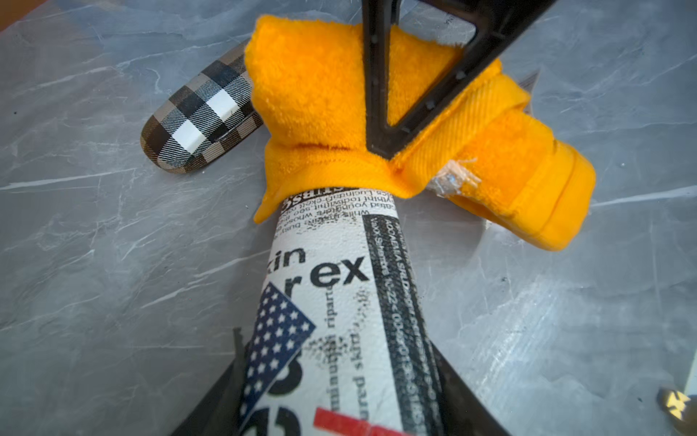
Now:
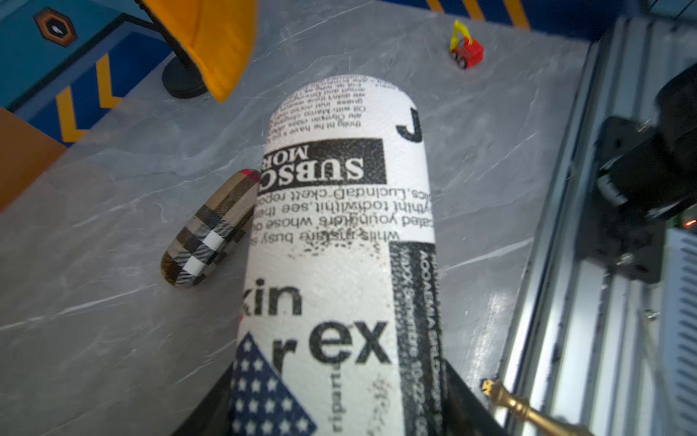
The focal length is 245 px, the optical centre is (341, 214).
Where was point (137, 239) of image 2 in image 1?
[118, 109]
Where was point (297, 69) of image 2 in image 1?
out of view
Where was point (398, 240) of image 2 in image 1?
moved
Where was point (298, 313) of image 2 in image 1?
moved
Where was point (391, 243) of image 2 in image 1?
moved
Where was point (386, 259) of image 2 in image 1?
moved
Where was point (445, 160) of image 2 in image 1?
[587, 53]
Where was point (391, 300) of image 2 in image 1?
moved
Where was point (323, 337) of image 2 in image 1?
moved
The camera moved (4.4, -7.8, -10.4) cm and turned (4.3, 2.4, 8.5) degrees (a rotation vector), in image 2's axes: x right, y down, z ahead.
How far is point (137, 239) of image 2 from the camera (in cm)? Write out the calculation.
In image 1: (118, 109)
Lens distortion: small, but non-square pixels can throw off triangulation
Depth ≈ 34.0 cm
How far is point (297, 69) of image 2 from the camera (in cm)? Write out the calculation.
In image 1: out of view, so can't triangulate
Depth ≈ 44.7 cm
